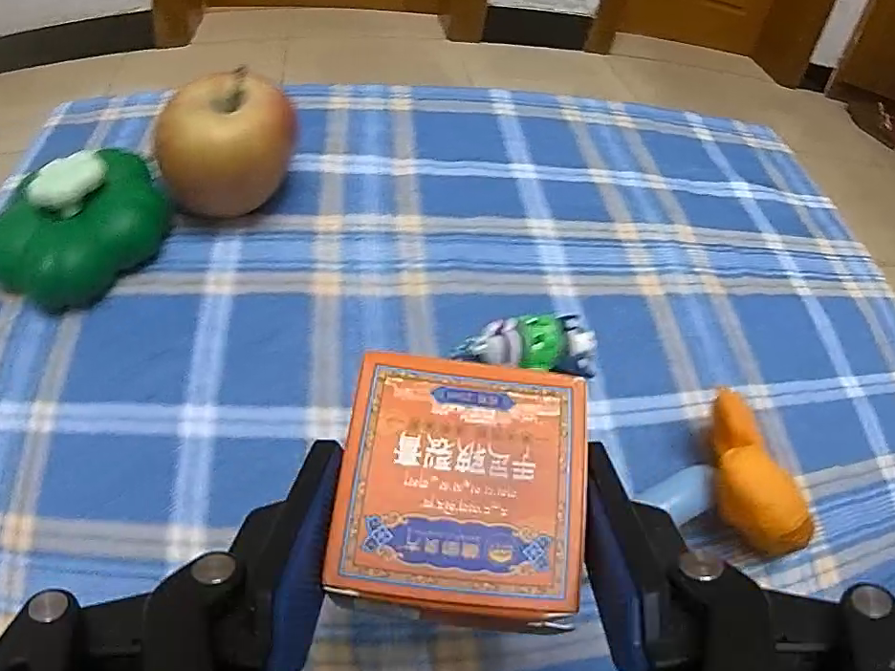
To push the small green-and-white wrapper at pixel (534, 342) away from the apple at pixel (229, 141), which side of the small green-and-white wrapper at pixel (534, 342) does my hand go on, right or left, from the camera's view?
Left

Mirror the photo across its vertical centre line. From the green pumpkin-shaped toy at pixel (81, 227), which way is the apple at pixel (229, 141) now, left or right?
Left

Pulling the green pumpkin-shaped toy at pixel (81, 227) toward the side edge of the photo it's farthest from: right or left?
Right

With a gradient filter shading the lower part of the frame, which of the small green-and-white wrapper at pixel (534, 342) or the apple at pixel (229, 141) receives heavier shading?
The small green-and-white wrapper

